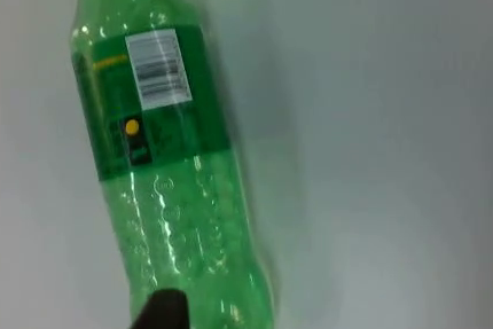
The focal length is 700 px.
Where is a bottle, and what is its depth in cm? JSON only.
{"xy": [164, 154], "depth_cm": 30.5}
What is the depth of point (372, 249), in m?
0.334
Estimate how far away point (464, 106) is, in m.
0.325
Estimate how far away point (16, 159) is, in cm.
37.7
